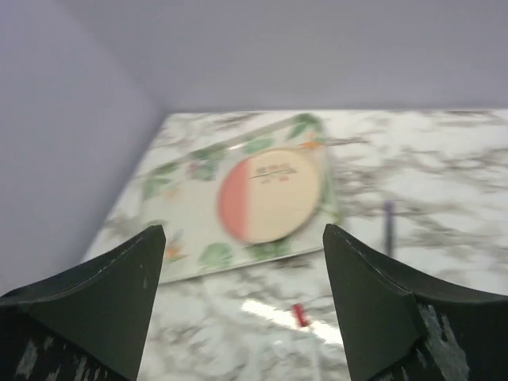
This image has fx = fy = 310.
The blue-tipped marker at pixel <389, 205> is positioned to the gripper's right.
